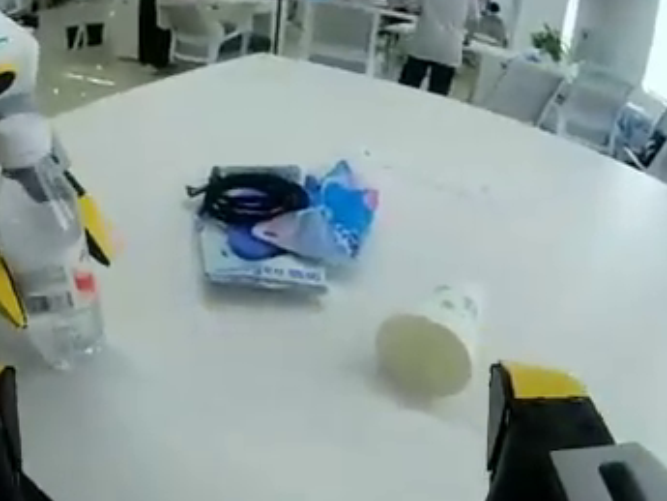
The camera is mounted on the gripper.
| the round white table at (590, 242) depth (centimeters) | 54.0 |
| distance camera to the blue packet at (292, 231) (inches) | 15.0 |
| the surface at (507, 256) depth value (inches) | 18.6 |
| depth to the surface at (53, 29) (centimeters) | 393.3 |
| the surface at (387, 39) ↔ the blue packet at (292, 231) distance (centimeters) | 249.7 |
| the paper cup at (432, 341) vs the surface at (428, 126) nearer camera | paper cup at (432, 341) |
